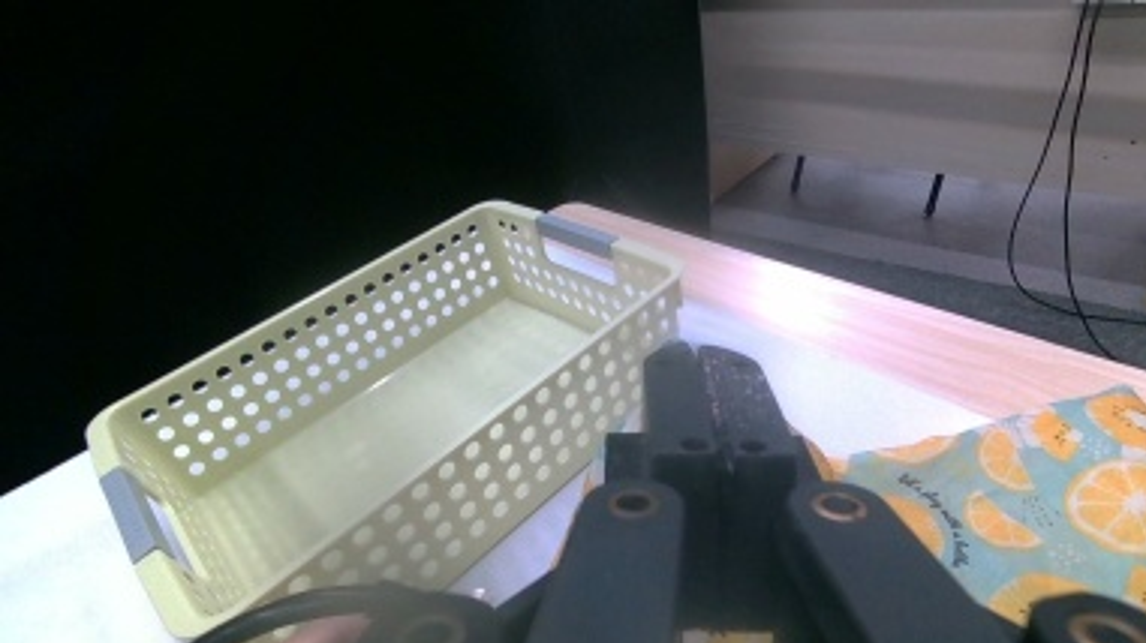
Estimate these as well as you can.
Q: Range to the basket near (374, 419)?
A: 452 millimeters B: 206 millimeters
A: A
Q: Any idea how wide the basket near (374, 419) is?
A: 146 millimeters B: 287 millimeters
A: B
